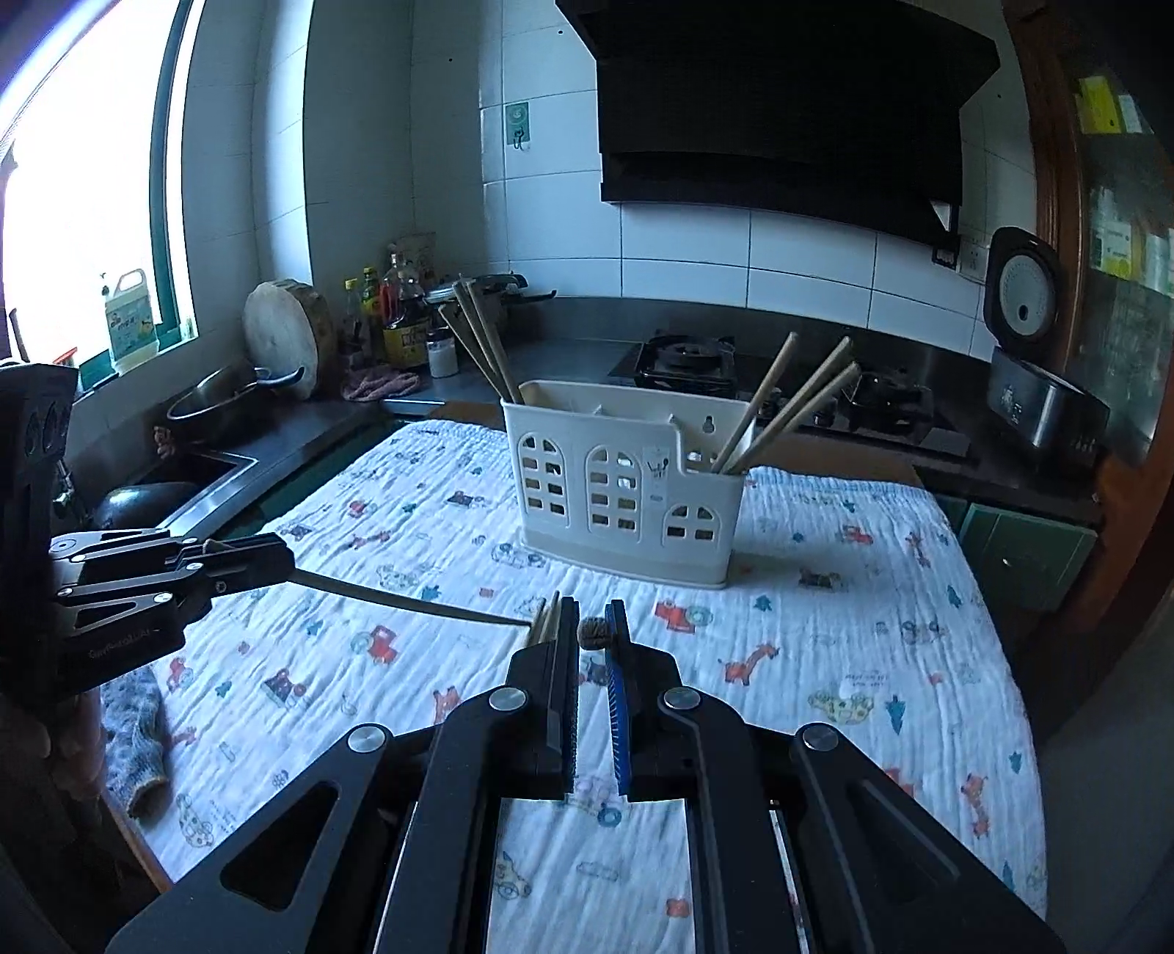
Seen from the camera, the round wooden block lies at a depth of 0.775 metres.
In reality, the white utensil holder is 0.187 metres wide.
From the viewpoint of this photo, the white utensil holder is 0.346 metres away.
